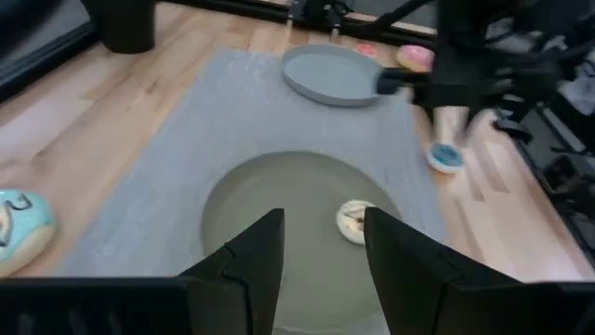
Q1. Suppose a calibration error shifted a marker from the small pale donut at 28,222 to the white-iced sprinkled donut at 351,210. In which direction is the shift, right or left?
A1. right

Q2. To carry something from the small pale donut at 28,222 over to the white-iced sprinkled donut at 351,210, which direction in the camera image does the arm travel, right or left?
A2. right

